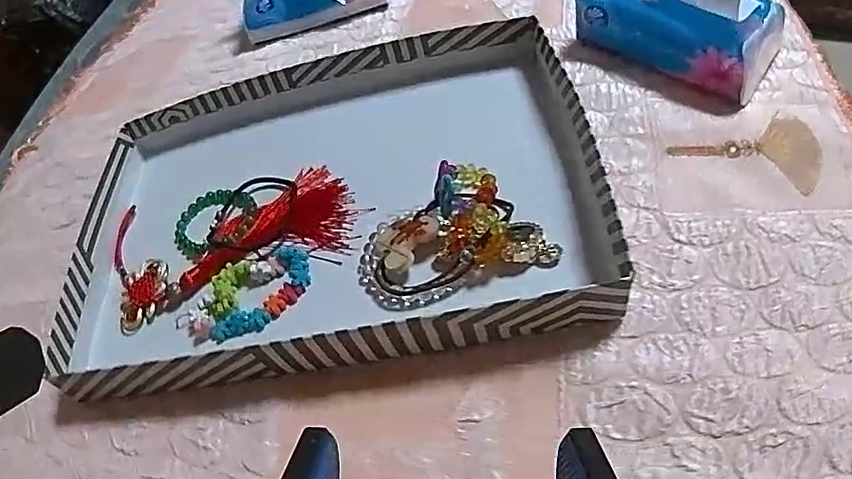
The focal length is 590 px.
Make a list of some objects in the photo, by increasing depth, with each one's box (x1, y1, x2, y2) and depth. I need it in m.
- striped shallow box: [46, 17, 633, 401], 0.258 m
- colorful beaded bracelet: [186, 245, 311, 342], 0.316 m

